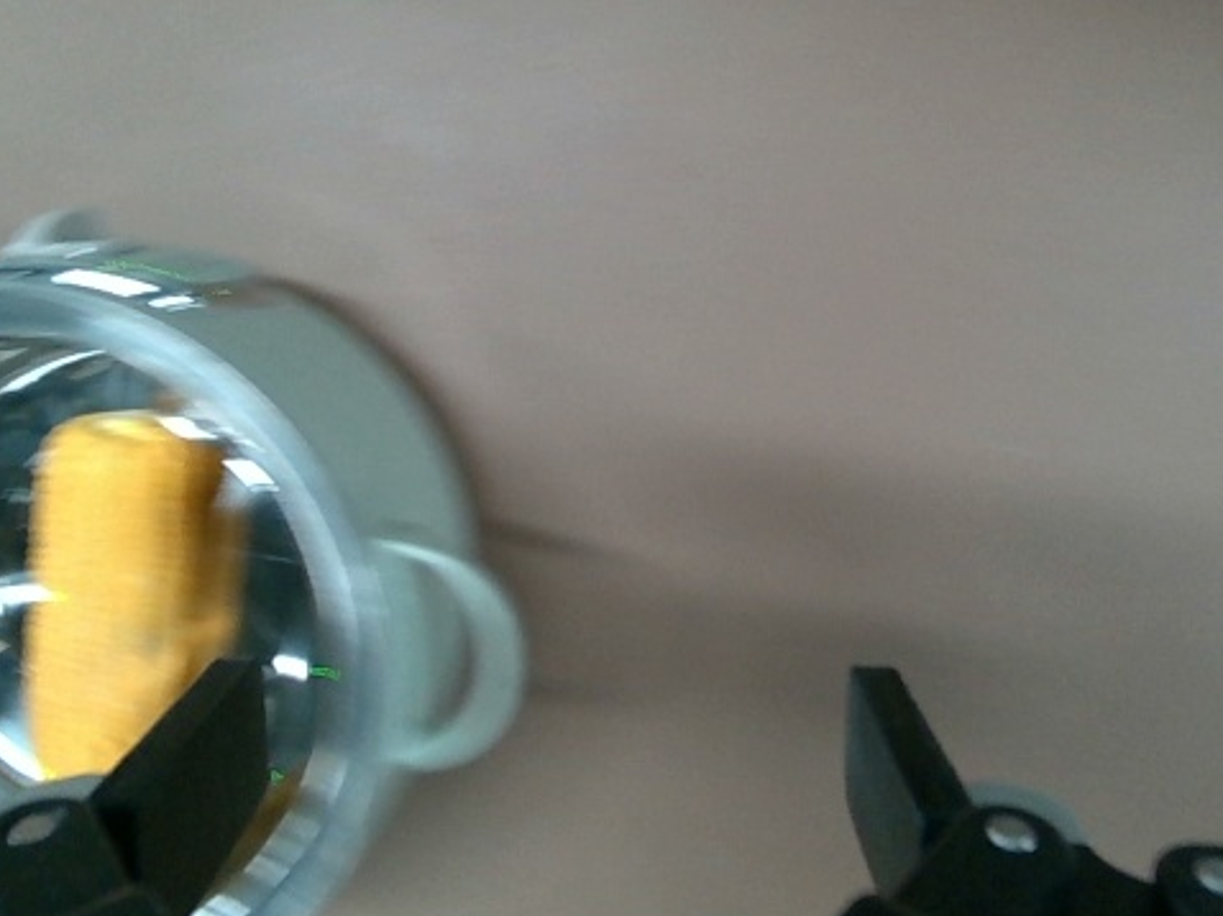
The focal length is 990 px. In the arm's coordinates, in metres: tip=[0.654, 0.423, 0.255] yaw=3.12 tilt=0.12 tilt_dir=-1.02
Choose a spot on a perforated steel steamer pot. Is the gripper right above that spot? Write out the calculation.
Perforated steel steamer pot: pixel (382, 633)
Where the gripper would land: (640, 464)
Error right in the picture ~ -0.070 m
Error up in the picture ~ -0.032 m
Picture right, in the arm's axes = (cos(yaw), sin(yaw)) = (cos(3.12), sin(3.12)) = (-1.000, 0.022)
Picture up, in the arm's axes = (-sin(yaw), cos(yaw)) = (-0.022, -1.000)
Move = error right * picture right + error up * picture up = -0.070 * (-1.000, 0.022) + (-0.032) * (-0.022, -1.000) = (0.071, 0.030) m
Target = tip + move = (0.654, 0.423) + (0.071, 0.030) = (0.725, 0.453) m
Length of the move = sqrt(0.071**2 + 0.030**2) = 0.077 m
Lined up (within 0.02 m)? 0.077 >= 0.02, so no
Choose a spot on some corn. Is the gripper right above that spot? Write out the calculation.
Corn: pixel (139, 556)
Where the gripper would land: (640, 464)
Error right in the picture ~ -0.179 m
Error up in the picture ~ -0.023 m
Picture right, in the arm's axes = (cos(yaw), sin(yaw)) = (cos(3.12), sin(3.12)) = (-1.000, 0.022)
Picture up, in the arm's axes = (-sin(yaw), cos(yaw)) = (-0.022, -1.000)
Move = error right * picture right + error up * picture up = -0.179 * (-1.000, 0.022) + (-0.023) * (-0.022, -1.000) = (0.180, 0.019) m
Target = tip + move = (0.654, 0.423) + (0.180, 0.019) = (0.834, 0.442) m
Length of the move = sqrt(0.180**2 + 0.019**2) = 0.181 m
Lined up (within 0.02 m)? 0.181 >= 0.02, so no
